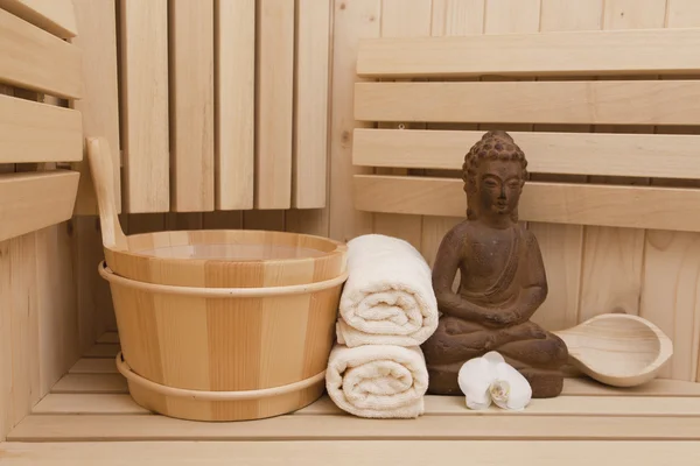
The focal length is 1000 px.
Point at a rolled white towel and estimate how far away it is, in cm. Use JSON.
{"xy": [386, 294], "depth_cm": 111.6}
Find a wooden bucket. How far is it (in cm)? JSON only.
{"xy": [218, 313], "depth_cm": 104.9}
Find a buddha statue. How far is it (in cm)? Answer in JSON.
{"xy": [491, 280], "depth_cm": 121.3}
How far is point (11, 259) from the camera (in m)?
1.053
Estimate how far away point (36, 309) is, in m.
1.123
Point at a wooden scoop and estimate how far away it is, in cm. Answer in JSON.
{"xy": [617, 348], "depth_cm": 126.0}
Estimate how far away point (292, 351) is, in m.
1.092
